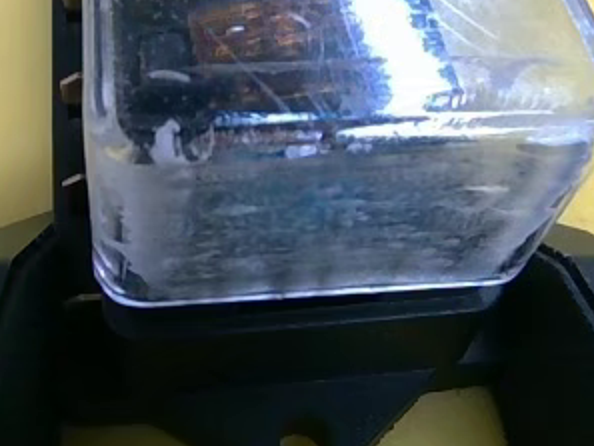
[INFO] depth reading for pixel column 325, row 135 (meters): 0.066
[INFO] depth at pixel column 167, row 123 (meters): 0.064
[INFO] 3D dist pixel column 325, row 135 to pixel column 99, row 121 (meters): 0.019
[INFO] line length pixel column 235, row 255 to pixel column 231, row 225 (meters): 0.005
[INFO] distance camera to pixel column 231, row 225 (meters): 0.070
[INFO] pixel column 167, row 123 to pixel column 235, row 443 dist (meters): 0.034
[INFO] depth at pixel column 263, row 11 (meters): 0.065
